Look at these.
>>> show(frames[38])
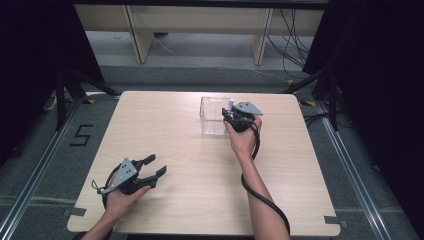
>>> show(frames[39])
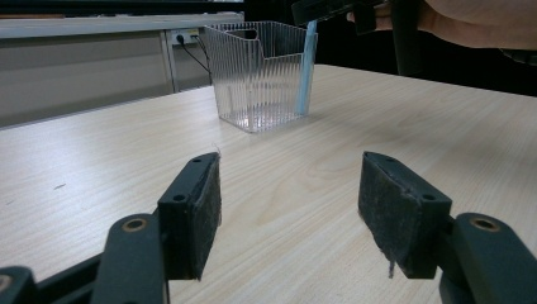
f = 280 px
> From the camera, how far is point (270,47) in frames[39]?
Depth: 378 mm.
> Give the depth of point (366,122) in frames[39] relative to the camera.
Around 356 mm.
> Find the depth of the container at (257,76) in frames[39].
Around 292 mm.
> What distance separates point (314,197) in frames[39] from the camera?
218 mm from the camera.
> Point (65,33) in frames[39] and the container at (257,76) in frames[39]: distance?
Approximately 1316 mm.
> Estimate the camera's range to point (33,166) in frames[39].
That's 261 mm.
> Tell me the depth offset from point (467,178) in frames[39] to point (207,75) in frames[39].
About 1499 mm further away.
